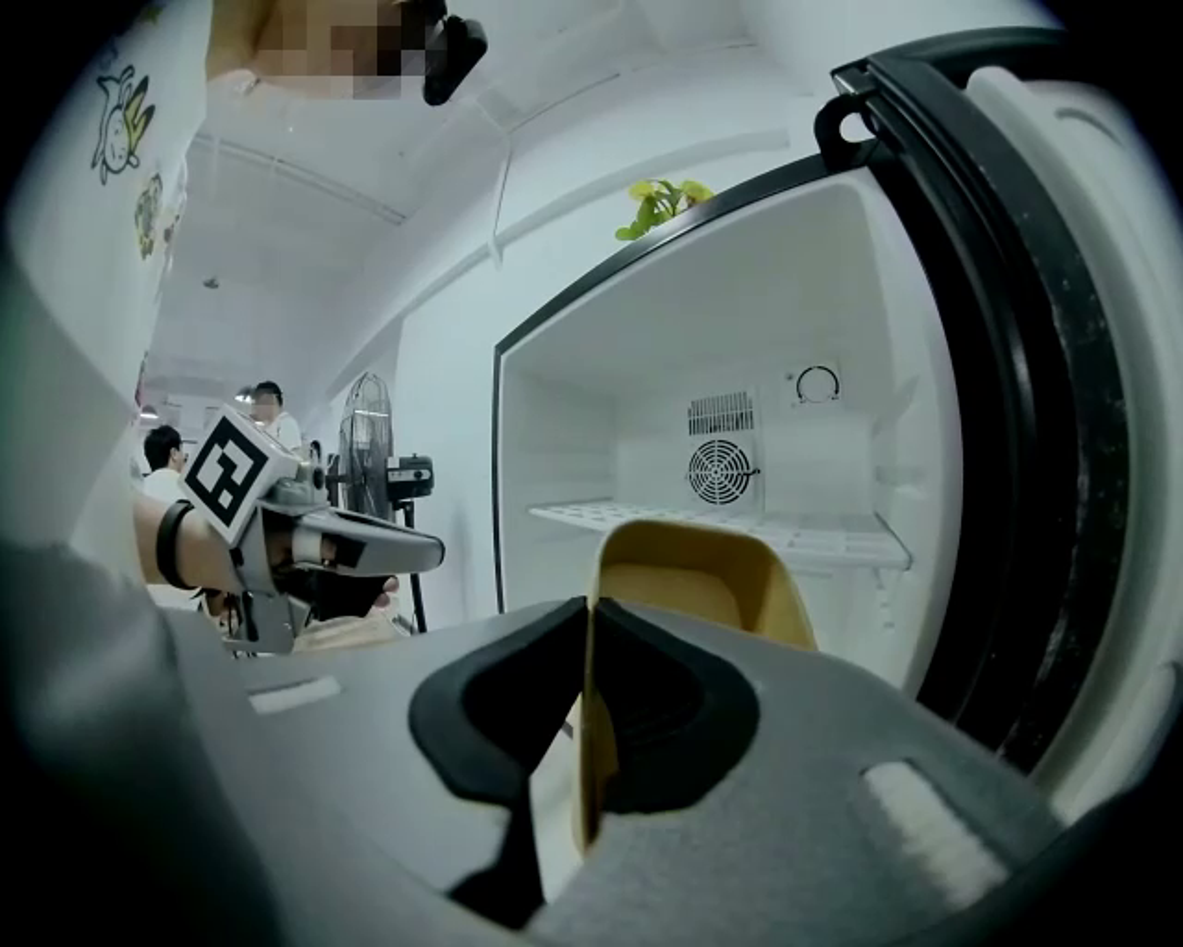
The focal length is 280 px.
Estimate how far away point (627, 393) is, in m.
0.428
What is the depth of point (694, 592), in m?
0.139
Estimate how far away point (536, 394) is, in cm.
36.2
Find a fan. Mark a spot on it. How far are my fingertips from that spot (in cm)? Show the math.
Where the fingertips would meet: pixel (575, 594), depth: about 10.7 cm
Fan: pixel (721, 472), depth: about 32.8 cm
Ahead = object depth - fingertip depth = 32.8 - 10.7 = 22.1 cm
Right of the fingertips: about 16.9 cm
Down from the fingertips: about -4.2 cm
Straight-line distance = sqrt(ahead^2 + right^2 + down^2) = sqrt(22.1^2 + 16.9^2 + (-4.2)^2) = 28.1 cm
